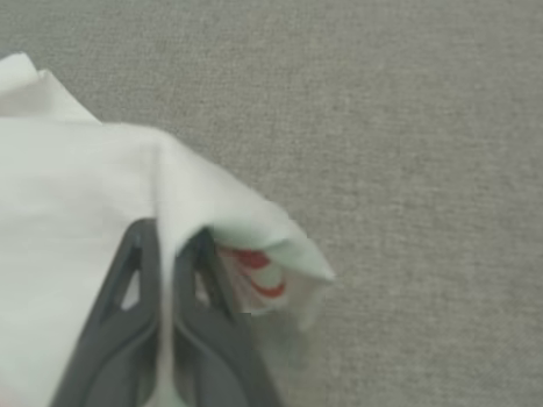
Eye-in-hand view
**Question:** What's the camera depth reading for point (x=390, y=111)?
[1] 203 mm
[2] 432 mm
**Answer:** [1] 203 mm

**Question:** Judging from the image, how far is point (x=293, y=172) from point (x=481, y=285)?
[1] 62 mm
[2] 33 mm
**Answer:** [1] 62 mm

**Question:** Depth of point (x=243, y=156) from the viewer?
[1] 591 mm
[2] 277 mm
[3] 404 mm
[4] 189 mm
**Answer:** [4] 189 mm

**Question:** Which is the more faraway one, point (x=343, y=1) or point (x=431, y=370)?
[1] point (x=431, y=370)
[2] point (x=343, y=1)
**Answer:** [2] point (x=343, y=1)

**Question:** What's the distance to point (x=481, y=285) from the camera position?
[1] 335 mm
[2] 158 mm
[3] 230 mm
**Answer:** [2] 158 mm

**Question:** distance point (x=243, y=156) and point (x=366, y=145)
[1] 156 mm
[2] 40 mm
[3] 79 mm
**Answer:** [2] 40 mm

